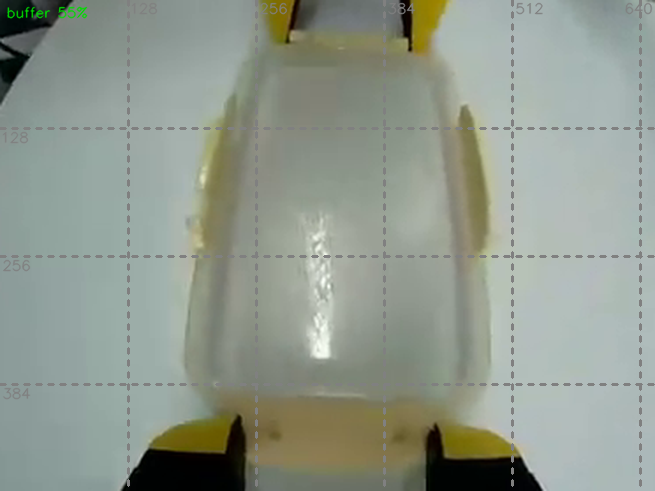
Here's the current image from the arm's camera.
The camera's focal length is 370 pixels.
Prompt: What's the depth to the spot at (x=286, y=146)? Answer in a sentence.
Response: I'd estimate 0.156 m.

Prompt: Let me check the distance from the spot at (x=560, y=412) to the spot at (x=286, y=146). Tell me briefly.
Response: Just about 0.165 m.

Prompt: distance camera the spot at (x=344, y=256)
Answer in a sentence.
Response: The camera is 0.138 m from the spot at (x=344, y=256).

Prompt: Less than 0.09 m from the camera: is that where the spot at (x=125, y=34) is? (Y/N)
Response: N.

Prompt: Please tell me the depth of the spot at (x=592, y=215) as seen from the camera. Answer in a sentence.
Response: I'd say 0.157 m.

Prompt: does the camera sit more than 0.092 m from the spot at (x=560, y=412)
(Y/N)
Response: Y.

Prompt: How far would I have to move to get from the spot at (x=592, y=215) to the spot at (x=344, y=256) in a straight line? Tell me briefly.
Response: Just about 0.133 m.

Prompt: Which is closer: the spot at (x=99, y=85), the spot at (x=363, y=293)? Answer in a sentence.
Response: It looks like the spot at (x=363, y=293) is nearer.

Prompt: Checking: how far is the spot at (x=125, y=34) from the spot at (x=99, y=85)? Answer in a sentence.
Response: That's roughly 0.054 m.

